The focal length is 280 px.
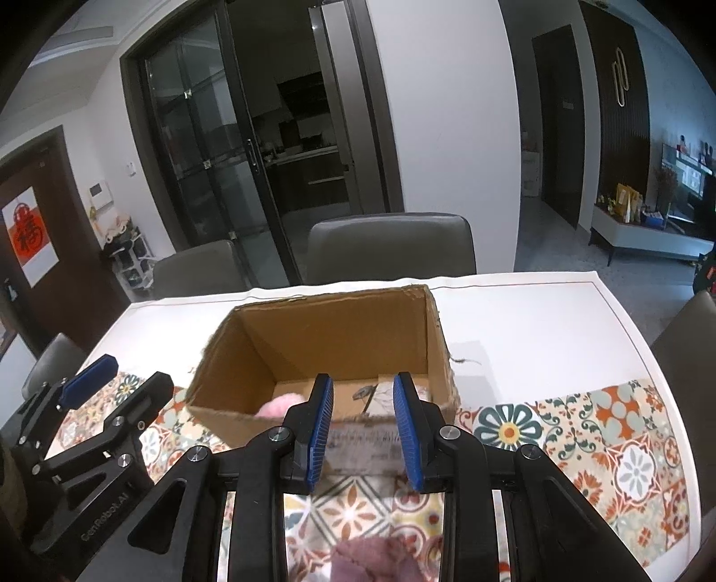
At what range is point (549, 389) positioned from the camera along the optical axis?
0.979 ft

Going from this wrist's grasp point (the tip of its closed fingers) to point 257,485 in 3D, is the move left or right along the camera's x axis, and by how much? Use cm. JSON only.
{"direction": "left", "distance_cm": 2.9}

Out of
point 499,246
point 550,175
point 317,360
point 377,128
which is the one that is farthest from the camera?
point 550,175

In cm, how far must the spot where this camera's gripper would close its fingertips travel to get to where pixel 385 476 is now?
20.5

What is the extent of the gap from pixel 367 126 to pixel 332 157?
194.2cm

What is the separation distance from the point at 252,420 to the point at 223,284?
1.921ft

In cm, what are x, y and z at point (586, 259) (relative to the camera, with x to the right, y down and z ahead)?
(177.6, -38.5, 162.8)

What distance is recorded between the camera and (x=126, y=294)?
160.3cm

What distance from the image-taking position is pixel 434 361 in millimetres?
269

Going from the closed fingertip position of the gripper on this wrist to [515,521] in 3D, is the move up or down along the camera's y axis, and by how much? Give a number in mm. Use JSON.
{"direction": "down", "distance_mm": 24}

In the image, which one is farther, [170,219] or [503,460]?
[170,219]

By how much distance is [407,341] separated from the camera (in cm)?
32.2

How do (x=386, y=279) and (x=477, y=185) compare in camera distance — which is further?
(x=477, y=185)

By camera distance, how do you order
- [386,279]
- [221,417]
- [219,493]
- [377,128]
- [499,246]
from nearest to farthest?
1. [219,493]
2. [221,417]
3. [386,279]
4. [377,128]
5. [499,246]

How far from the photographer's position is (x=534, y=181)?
8.442 feet

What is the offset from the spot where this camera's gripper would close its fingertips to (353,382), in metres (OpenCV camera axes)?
(-0.013, 0.064, 0.239)

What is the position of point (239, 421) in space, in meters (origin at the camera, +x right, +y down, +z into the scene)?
(-0.098, 0.091, 0.192)

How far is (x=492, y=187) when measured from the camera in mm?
1102

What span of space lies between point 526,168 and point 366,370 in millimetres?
3366

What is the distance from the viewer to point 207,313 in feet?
1.964

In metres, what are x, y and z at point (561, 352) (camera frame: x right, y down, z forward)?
(0.303, 0.066, 0.336)

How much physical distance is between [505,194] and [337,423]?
4.336ft

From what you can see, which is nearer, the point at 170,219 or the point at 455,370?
the point at 455,370

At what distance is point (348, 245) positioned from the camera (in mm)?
589

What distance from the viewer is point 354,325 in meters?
0.311

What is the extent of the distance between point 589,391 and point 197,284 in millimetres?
908

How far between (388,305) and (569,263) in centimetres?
207.9
